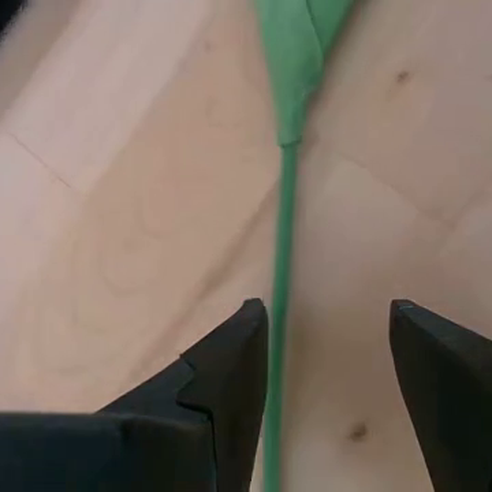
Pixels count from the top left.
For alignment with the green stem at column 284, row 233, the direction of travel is left.
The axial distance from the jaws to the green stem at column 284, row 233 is 0.9 in.
